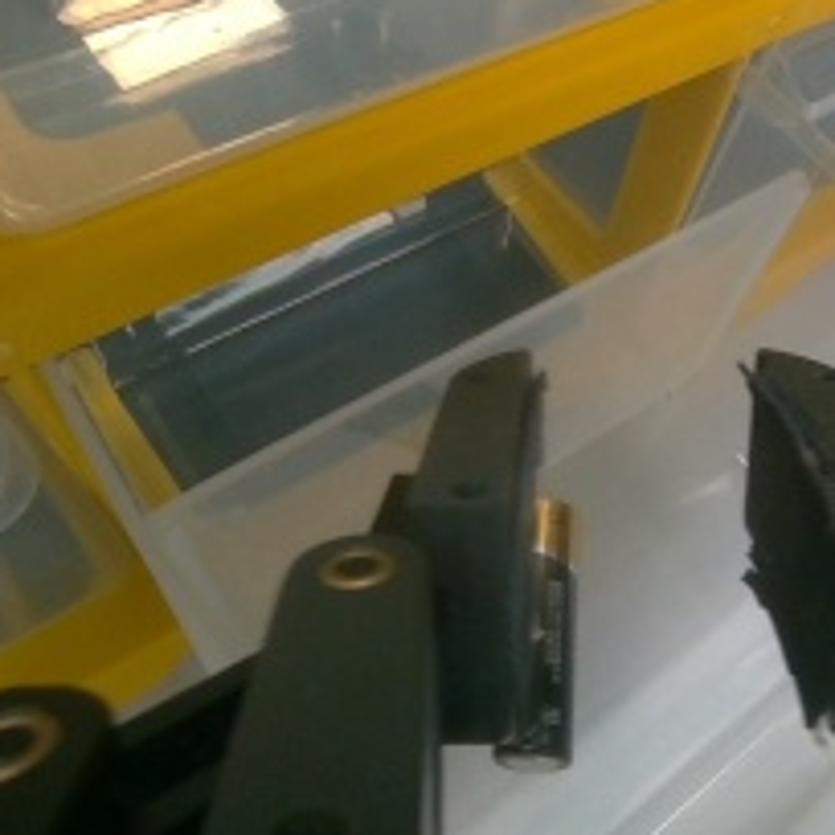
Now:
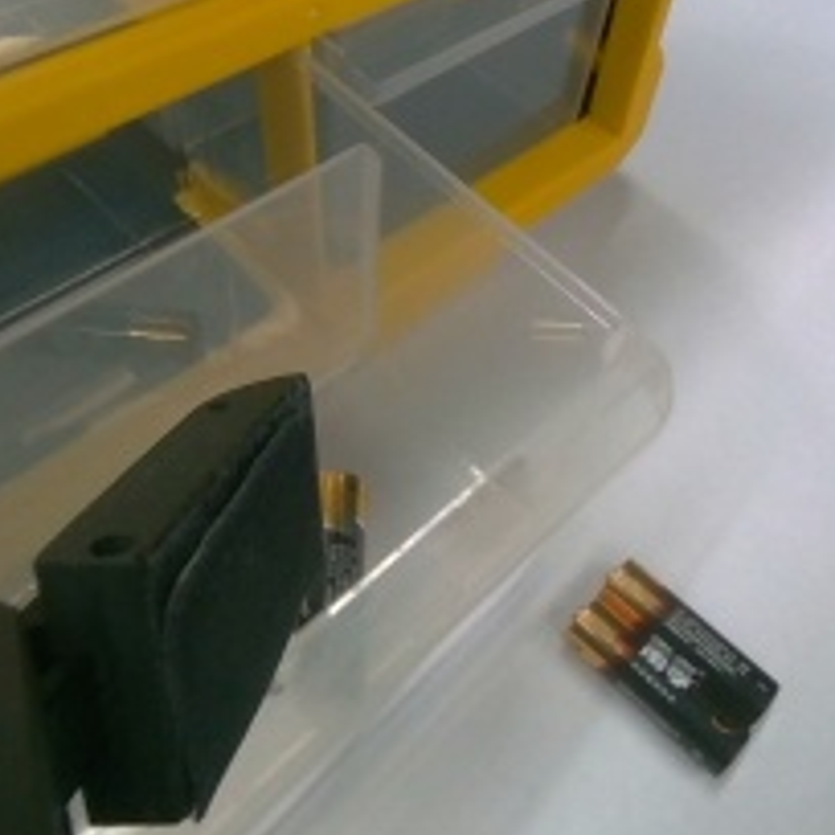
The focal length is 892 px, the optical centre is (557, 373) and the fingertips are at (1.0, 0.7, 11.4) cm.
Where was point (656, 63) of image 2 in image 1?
out of view
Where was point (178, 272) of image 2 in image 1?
[585, 305]
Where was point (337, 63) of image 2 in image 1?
[781, 77]
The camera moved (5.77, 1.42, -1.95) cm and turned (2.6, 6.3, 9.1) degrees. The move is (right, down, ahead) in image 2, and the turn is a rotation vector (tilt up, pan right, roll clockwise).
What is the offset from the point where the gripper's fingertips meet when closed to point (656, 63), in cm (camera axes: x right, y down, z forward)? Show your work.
Same point in image 1: out of view, so can't triangulate
Estimated depth: about 29.1 cm
Right of the camera = (x - centre x) * depth / focal length = (656 - 557) * 29.1 / 892 = 3.2 cm
Down from the camera = (y - centre y) * depth / focal length = (63 - 373) * 29.1 / 892 = -10.1 cm
Offset = (right, down, depth) - fingertips = (3.2, -10.1, 29.1) - (1.0, 0.7, 11.4) = (2.2, -10.8, 17.7) cm
Is that point where the fingertips would close? no
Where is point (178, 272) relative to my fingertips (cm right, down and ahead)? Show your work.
Same point in image 1: (585, 305)
Lens distortion: small
With the camera's turn undone = (585, 305) rotated by (-2.6, -6.3, -9.1) degrees = (479, 350)
Shift in x = 479 - 178 = 301 px
Pixels from centre = 479 - 557 = -78 px
Depth = (focal length * move right - pixels from centre * move ahead) / shift = (892 * 5.77 - (-78) * (-1.95)) / 301 = (5146.84 - 152.1) / 301 = 4994.74 / 301 = 16.6 cm
Right of the camera = (x - centre x) * depth / focal length = (178 - 557) * 16.6 / 892 = -7.1 cm
Down from the camera = (y - centre y) * depth / focal length = (272 - 373) * 16.6 / 892 = -1.9 cm
Offset = (right, down, depth) - fingertips = (-7.1, -1.9, 16.6) - (1.0, 0.7, 11.4) = (-8.1, -2.6, 5.2) cm
Is that point where the fingertips would close? no
